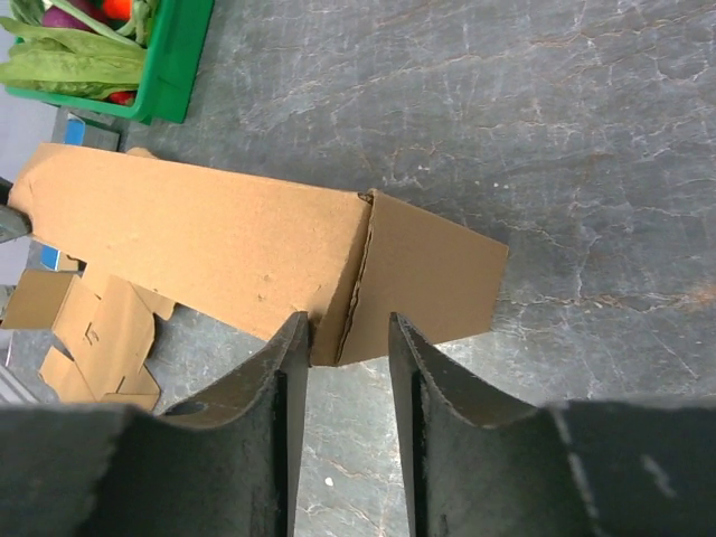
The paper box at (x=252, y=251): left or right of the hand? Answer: left
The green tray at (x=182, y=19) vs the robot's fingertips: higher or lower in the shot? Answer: higher
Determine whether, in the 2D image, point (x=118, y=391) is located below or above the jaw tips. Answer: below
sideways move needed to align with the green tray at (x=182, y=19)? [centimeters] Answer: 17.4 cm left
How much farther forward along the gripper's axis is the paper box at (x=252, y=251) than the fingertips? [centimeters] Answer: 3.2 cm
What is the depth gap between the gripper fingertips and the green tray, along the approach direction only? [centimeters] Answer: 41.1 cm
